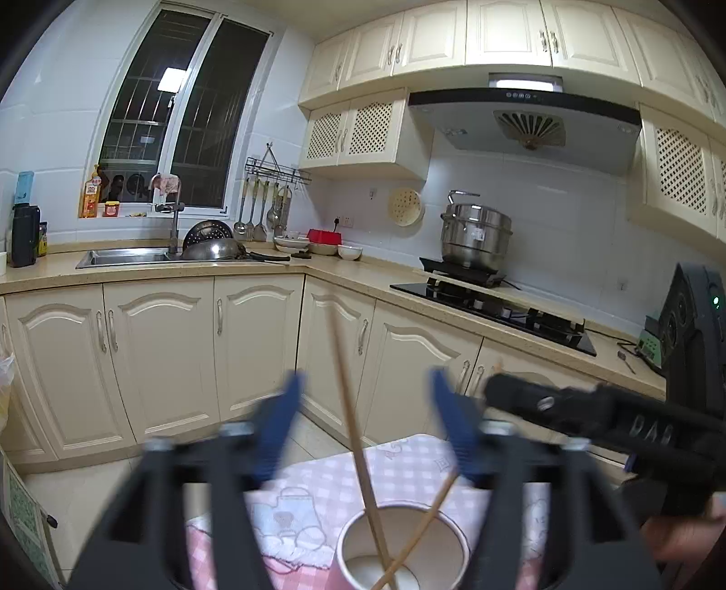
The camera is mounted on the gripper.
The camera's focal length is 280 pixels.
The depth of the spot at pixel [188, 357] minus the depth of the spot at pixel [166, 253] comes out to -17.8 centimetres.
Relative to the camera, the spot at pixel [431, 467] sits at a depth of 30.2 centimetres.
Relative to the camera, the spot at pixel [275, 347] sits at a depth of 120.9 centimetres.
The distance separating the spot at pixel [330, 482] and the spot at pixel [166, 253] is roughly 125.4 centimetres.
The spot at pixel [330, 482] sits 26.1 centimetres from the camera.
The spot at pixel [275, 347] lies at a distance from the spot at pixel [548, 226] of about 137.2 centimetres.
